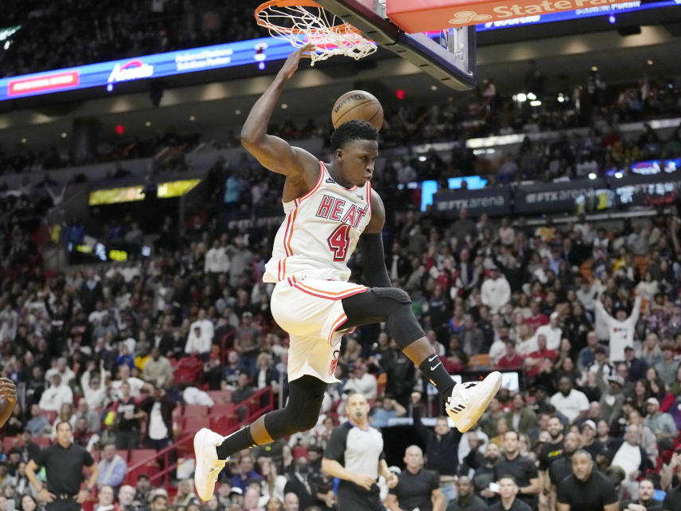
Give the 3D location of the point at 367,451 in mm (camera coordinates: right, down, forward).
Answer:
(260, 1876, 10167)

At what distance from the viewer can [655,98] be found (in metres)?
25.6

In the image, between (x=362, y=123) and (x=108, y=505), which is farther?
(x=108, y=505)

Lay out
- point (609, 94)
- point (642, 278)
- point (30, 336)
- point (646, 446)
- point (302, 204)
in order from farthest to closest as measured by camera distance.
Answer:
point (609, 94)
point (30, 336)
point (642, 278)
point (646, 446)
point (302, 204)

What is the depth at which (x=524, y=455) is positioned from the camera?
40.9 ft

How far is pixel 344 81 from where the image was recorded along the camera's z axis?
2972cm

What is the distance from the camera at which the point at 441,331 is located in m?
18.0

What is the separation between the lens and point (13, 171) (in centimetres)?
3541

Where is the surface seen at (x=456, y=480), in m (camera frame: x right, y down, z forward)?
(1.42, 2.75, 13.00)

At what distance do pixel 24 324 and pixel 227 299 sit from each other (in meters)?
5.48

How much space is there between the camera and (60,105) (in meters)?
33.1

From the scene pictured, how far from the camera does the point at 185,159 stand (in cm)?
3252

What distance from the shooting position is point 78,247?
30.8m

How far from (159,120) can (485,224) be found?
16.1m

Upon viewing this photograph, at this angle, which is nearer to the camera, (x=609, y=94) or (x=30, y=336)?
(x=30, y=336)

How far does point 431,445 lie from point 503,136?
1430cm

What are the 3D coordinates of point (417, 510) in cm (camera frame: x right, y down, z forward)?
(83, 276, 1148)

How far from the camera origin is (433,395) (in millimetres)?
16388

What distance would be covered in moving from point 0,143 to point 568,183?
2199 cm

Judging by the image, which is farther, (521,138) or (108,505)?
(521,138)

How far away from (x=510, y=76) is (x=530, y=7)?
22983 mm

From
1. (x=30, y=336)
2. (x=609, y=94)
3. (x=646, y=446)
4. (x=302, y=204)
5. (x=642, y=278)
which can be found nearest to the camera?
(x=302, y=204)

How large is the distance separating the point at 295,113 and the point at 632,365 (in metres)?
19.6
